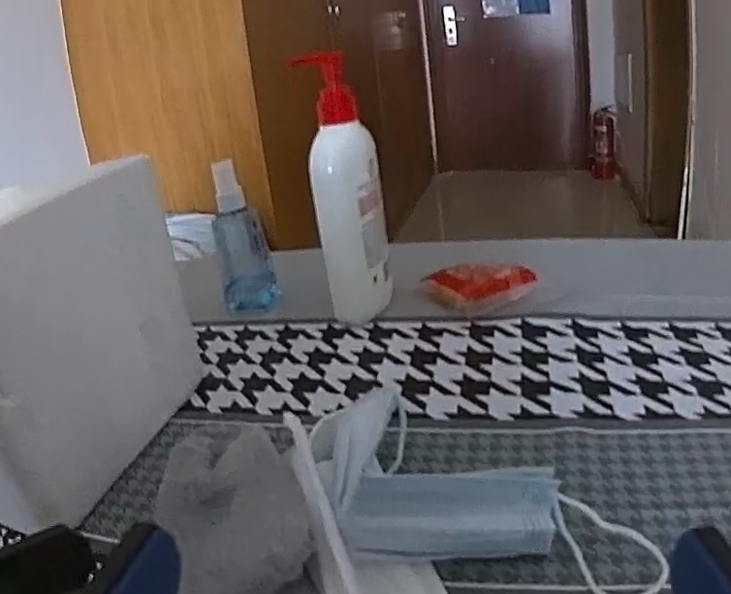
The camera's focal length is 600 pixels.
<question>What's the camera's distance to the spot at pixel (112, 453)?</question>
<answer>31.1 centimetres</answer>
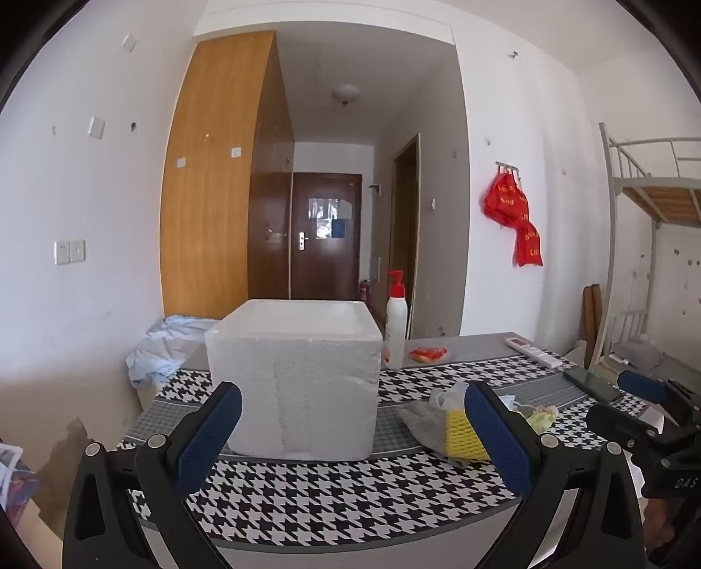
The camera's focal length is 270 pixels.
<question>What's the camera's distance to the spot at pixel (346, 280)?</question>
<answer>409.4 centimetres</answer>
